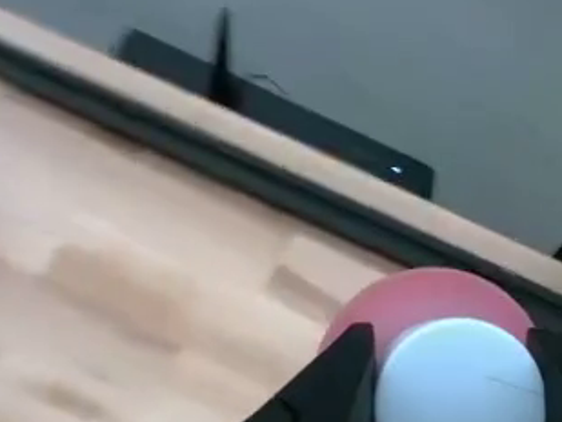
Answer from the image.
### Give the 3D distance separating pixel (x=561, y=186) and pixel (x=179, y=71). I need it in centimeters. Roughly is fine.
89

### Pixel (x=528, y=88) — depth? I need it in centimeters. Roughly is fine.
134

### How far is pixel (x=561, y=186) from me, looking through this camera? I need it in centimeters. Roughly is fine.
124

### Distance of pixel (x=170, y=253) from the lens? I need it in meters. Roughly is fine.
0.36

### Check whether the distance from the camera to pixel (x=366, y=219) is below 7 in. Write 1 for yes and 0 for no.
0

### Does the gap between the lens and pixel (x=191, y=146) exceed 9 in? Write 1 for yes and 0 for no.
1

